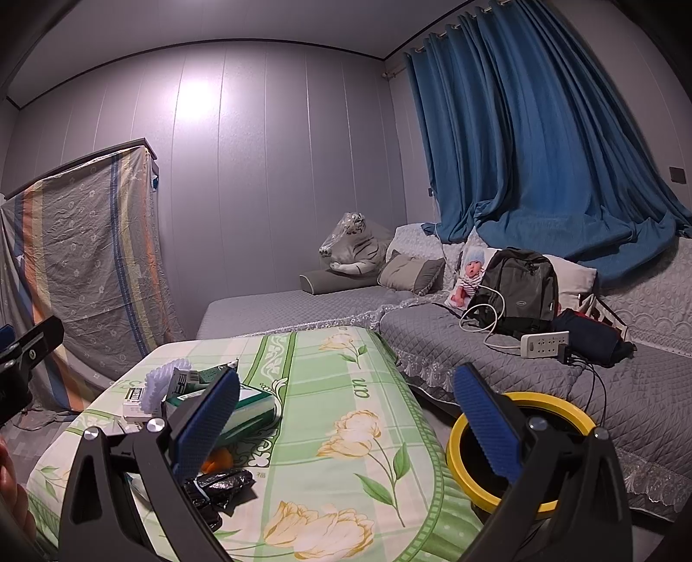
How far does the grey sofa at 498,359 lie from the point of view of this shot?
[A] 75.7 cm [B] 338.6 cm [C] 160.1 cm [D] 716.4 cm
[A]
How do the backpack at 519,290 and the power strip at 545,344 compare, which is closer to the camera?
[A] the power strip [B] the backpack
[A]
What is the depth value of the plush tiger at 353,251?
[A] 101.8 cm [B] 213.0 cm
[B]
